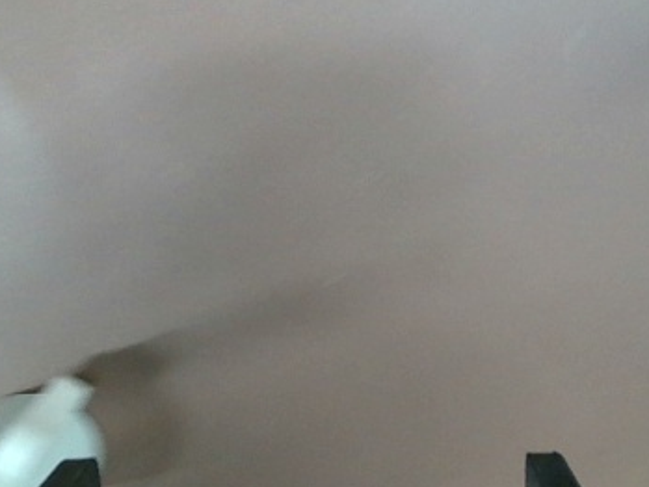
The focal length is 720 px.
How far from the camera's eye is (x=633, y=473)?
1.470 ft

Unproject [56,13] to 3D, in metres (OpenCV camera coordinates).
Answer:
(-0.146, -0.125, 0.392)

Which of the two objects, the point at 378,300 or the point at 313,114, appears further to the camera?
the point at 378,300

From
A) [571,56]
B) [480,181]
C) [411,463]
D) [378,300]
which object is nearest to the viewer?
[571,56]

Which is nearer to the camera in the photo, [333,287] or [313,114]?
[313,114]

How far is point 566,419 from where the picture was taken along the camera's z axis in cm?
44.1

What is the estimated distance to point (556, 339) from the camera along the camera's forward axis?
0.42 m

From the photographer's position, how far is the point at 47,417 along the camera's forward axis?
0.44m

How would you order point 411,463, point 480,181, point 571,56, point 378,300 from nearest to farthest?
point 571,56 < point 480,181 < point 378,300 < point 411,463

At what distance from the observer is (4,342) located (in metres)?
0.46

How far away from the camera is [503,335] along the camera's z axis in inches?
16.82

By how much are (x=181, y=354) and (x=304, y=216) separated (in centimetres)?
11.8

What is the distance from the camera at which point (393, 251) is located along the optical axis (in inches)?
16.43

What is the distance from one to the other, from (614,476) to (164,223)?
12.56 inches

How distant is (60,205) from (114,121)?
0.06m

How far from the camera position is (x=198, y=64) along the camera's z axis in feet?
1.29

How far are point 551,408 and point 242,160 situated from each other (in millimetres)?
239

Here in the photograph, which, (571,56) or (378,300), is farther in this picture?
(378,300)

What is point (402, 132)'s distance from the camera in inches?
15.54

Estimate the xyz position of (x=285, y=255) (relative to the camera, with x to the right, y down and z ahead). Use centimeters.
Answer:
(-2.2, 0.7, 42.4)

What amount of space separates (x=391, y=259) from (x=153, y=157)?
0.15 metres

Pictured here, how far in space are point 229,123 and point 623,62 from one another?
0.22 m

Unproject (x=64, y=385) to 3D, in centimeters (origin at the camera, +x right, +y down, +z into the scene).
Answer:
(-15.9, 8.7, 45.5)
